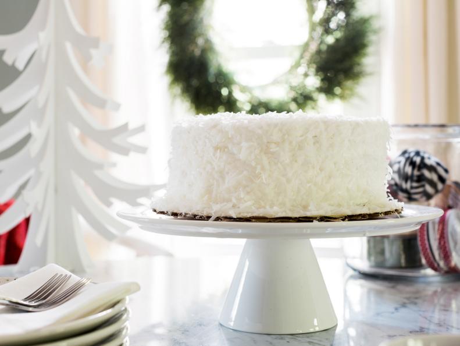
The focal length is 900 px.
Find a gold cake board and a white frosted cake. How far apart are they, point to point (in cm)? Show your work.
Gold cake board: at (279, 218), depth ≈ 84.0 cm
White frosted cake: at (277, 166), depth ≈ 86.1 cm
Gap across the image ≈ 4.9 cm
Depth gap = 86.1 − 84.0 = 2.1 cm
Straight-line distance = √(gap across the image² + depth gap²) = √(4.9² + 2.1²) = 5.3 cm
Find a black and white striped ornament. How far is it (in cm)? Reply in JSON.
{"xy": [417, 175], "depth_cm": 108.6}
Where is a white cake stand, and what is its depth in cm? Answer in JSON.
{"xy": [280, 265], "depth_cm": 87.8}
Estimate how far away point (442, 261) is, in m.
1.073
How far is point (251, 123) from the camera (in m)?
0.862
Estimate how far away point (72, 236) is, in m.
1.168
